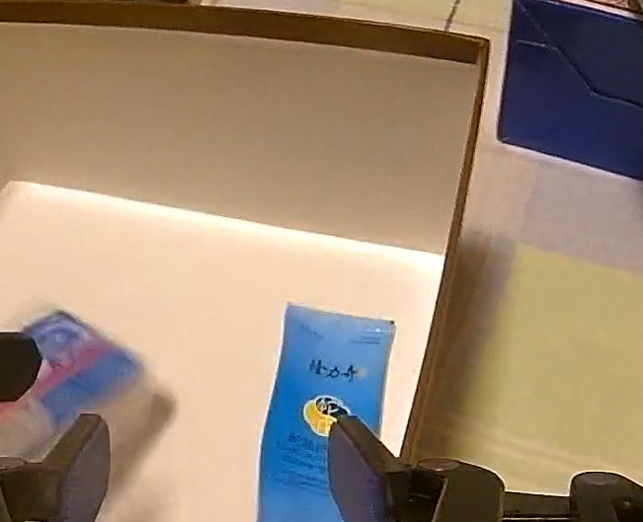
Estimate the distance from the camera to the surface at (177, 112).
Its depth is about 308 millimeters.
Is the surface at (2, 325) in excess of 500 millimeters from the lens?
No
Of the two, the surface at (418, 115) and the surface at (493, 34), which one is farther back?
The surface at (493, 34), it's more distant.
From this vantage point, how far off is the surface at (166, 511)?
It's about 263 millimeters away.
Estimate the camera's range to the surface at (239, 507).
About 263 millimeters from the camera.
In this picture, how far from the camera is the surface at (422, 93)?
That's 267 millimeters.
How far is the surface at (177, 112) from the surface at (239, 507)?
About 165 millimeters, straight-line.
